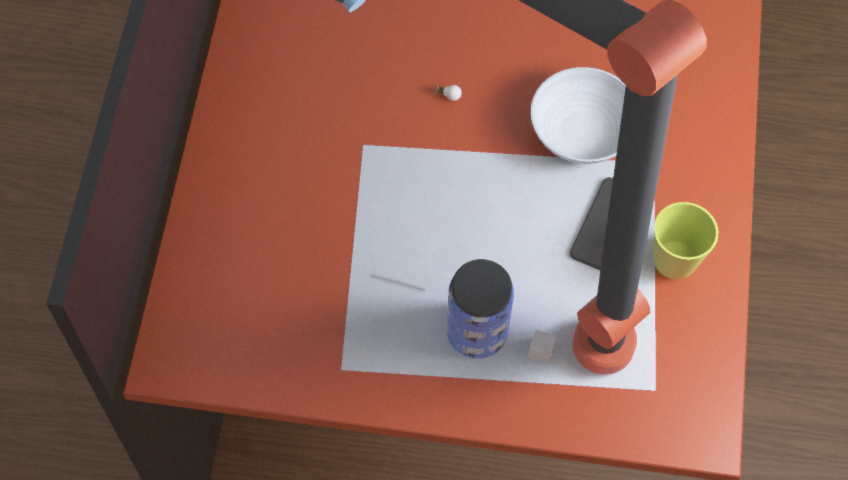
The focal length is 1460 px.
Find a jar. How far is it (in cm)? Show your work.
Pixel: (479, 308)
Endpoints: (448, 304), (510, 313)
Span in the image = sqrt((510 - 448)^2 + (313 - 304)^2) = 63 px
Physical span ≈ 8.1 cm
Depth = focal length * physical span / span in the image = 1460 * 8.1 / 63 = 187.7 cm
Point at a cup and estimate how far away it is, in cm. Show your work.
Pixel: (683, 239)
Endpoints: (686, 202), (686, 276)
Span in the image = 276 - 202 = 74 px
Physical span ≈ 10.4 cm
Depth = focal length * physical span / span in the image = 1460 * 10.4 / 74 = 205.2 cm
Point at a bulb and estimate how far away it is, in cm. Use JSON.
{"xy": [450, 92], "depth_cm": 220.0}
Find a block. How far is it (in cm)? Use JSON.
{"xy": [542, 346], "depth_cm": 200.5}
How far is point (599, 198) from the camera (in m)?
2.13
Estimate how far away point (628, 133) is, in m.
1.53
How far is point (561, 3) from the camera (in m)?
1.47
